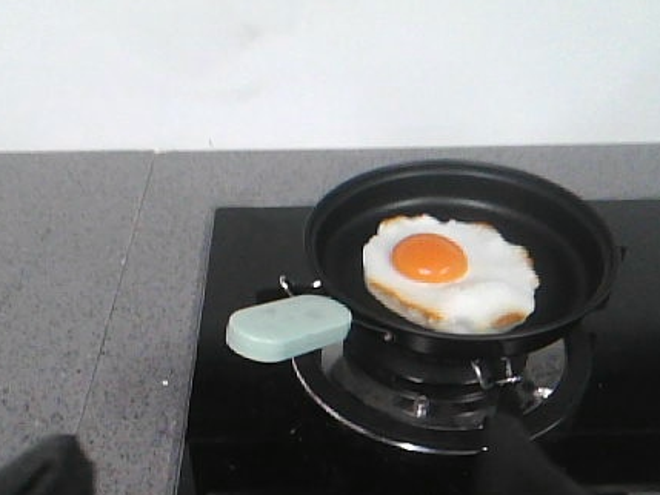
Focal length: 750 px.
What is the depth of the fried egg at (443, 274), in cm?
38.8
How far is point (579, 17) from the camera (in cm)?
59.8
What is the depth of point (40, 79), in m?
0.620
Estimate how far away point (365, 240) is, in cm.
43.9
